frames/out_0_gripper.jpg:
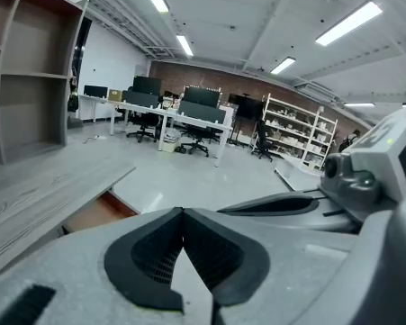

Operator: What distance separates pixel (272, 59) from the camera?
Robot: 307cm
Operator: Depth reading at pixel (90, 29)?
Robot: 157cm
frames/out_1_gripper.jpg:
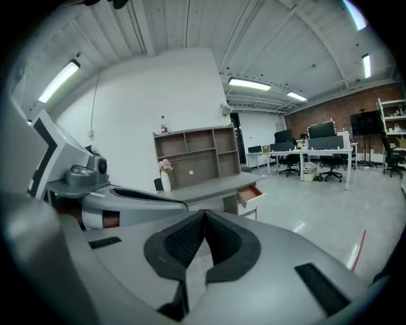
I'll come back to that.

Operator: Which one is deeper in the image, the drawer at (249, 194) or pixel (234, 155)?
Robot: Pixel (234, 155)
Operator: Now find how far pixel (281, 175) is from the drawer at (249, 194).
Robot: 264cm
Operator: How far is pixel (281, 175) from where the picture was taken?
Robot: 254cm
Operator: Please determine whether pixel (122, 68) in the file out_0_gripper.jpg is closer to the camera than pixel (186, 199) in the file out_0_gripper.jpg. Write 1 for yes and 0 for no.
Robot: 0
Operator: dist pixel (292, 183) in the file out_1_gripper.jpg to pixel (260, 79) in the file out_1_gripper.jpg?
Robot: 296cm
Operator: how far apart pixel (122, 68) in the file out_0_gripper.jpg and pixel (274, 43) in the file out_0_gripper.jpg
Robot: 436cm
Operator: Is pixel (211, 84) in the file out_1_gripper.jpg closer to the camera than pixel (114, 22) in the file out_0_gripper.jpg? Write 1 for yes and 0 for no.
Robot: 1
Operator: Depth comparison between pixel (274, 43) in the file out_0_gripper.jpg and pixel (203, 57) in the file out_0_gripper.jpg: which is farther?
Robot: Pixel (203, 57) in the file out_0_gripper.jpg
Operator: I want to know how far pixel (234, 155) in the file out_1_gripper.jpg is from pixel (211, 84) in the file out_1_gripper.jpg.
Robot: 100cm
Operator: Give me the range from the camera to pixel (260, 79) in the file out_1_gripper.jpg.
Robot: 203cm
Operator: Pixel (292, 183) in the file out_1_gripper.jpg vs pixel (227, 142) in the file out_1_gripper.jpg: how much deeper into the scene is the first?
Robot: 68cm
